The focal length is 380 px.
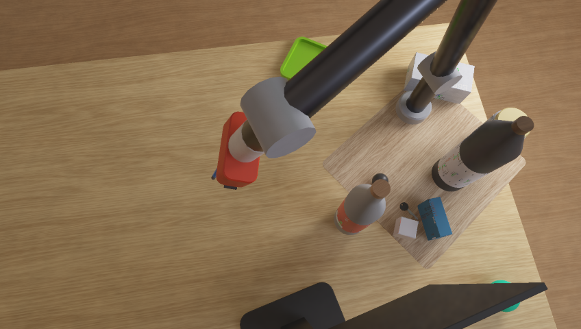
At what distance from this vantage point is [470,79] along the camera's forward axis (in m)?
0.959

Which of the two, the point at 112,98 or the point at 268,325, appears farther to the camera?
the point at 112,98

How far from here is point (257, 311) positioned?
0.827m

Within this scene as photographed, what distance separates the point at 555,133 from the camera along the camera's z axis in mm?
1830

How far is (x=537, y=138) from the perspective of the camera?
1820 mm

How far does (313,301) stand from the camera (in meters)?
0.837

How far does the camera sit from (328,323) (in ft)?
2.703

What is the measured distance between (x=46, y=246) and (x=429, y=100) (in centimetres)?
96.0

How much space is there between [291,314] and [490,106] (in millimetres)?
1564

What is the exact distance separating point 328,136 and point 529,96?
1.462 meters

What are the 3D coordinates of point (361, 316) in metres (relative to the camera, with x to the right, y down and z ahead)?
(0.132, 0.283, 0.700)

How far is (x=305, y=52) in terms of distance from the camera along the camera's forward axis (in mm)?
1046

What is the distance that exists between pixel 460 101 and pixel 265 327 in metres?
0.748

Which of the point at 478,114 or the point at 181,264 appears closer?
the point at 181,264

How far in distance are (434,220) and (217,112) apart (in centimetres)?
59.3

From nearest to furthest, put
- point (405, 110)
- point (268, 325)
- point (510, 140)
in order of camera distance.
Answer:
point (510, 140) < point (268, 325) < point (405, 110)

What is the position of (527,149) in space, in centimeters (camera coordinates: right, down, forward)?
(113.5, -7.4, 180.1)

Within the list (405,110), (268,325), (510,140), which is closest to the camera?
(510,140)

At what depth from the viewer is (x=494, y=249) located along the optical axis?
2.930ft

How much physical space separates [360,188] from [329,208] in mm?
213

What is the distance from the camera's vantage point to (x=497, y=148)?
2.288ft

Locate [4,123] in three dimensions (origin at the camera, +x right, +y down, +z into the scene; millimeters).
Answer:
(-731, -104, 960)
